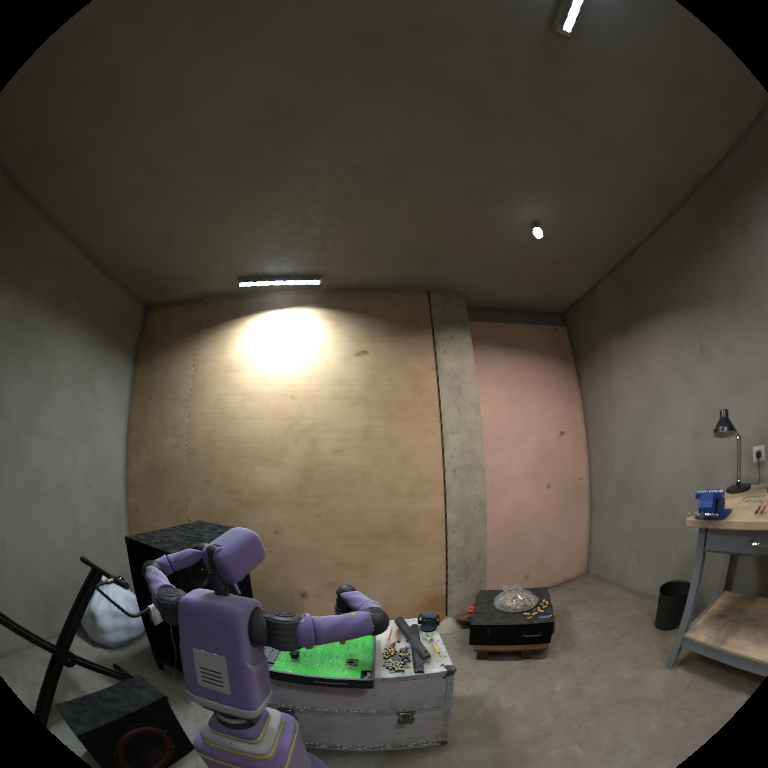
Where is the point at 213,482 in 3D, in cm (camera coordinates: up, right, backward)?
(-68.4, -118.5, -170.0)

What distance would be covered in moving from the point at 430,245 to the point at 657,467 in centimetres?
221.1

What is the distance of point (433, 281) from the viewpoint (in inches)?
82.37

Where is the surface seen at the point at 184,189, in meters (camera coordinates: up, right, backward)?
(1.004, -1.030, -1.009)

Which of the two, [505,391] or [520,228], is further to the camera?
[505,391]

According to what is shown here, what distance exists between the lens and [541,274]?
75.95 inches

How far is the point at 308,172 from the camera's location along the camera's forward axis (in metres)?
1.097

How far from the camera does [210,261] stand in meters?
1.621

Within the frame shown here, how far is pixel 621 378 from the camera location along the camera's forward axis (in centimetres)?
175.7

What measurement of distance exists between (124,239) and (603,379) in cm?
373.9

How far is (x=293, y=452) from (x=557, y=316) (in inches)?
105.98

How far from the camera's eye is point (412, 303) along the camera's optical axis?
84.66 inches

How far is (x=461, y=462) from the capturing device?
6.126 feet

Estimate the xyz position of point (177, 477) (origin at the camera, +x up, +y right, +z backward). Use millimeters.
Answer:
(-684, -1510, -1675)

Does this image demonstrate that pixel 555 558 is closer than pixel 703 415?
No

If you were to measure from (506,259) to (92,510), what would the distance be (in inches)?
137.43

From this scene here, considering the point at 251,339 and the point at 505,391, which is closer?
the point at 251,339

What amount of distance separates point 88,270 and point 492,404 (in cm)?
332.6

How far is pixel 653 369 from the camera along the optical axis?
55.72 inches

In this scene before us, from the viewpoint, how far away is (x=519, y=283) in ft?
6.811

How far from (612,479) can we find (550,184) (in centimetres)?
221.6

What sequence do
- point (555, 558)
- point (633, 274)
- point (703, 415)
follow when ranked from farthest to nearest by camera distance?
point (555, 558), point (633, 274), point (703, 415)

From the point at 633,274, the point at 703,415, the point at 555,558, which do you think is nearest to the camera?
the point at 703,415
